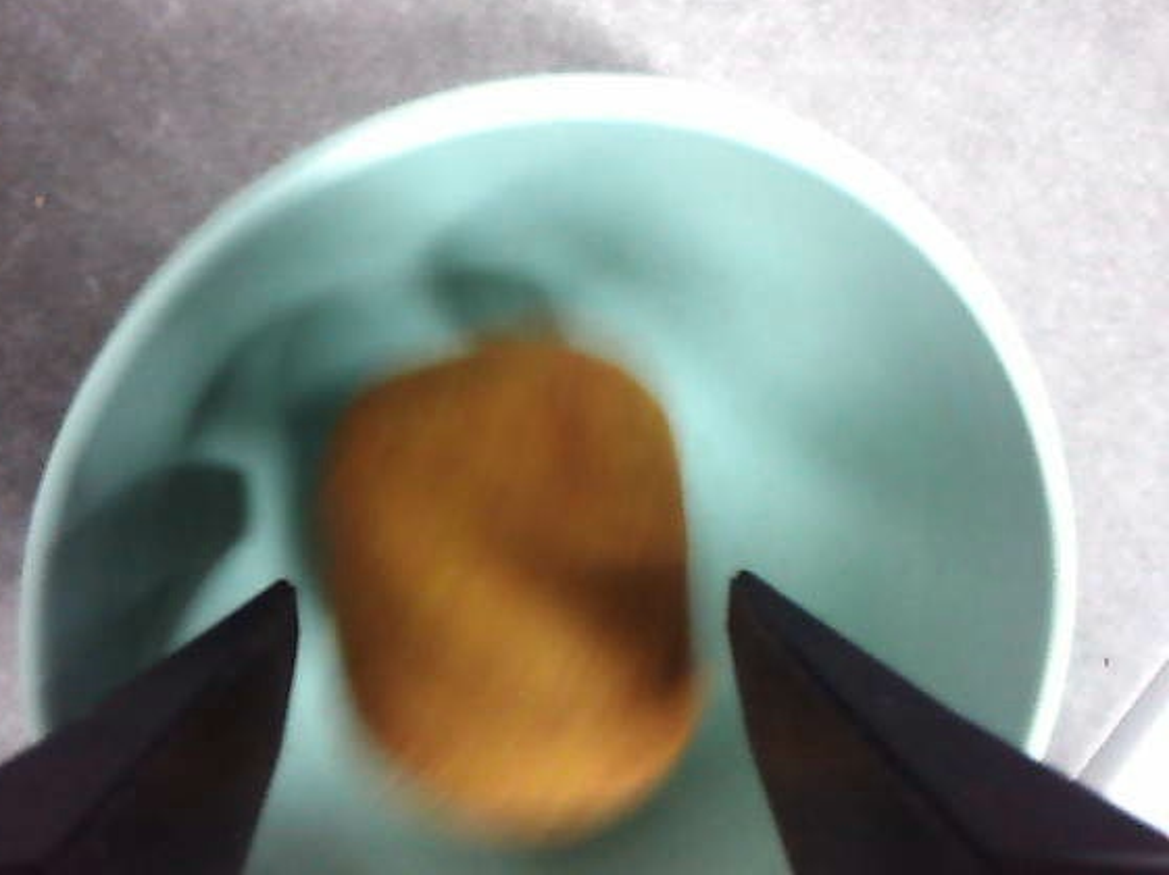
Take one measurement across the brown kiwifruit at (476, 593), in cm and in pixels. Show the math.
Physical size ≈ 4.3 cm
Endpoints: (331, 609), (685, 570)
Size in the image = √((685 - 331)² + (609 - 570)²) = 356 px
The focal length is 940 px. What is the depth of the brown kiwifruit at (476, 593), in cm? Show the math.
Depth = focal length · physical size / size in the image = 940 · 4.3 / 356 = 11.4 cm
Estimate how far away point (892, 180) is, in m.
0.168
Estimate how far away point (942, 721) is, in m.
0.085
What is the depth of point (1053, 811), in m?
0.071
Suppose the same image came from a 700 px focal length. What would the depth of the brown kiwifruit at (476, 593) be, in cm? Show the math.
Depth = focal length · physical size / size in the image = 700 · 4.3 / 356 = 8.5 cm
